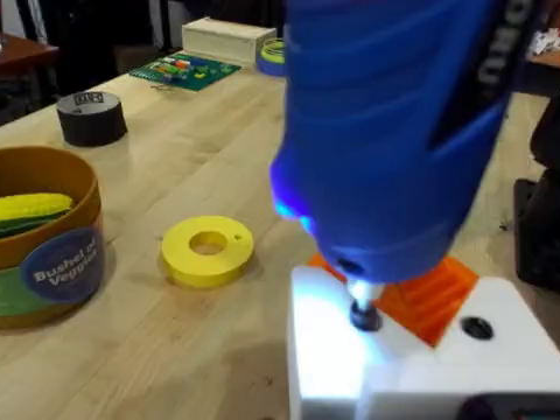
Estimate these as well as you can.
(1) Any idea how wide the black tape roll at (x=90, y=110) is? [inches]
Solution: Probably around 3.2 in.
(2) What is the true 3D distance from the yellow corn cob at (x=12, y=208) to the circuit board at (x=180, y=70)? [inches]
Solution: ~22.2 in
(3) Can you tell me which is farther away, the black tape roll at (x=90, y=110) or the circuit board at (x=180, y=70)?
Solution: The circuit board is farther.
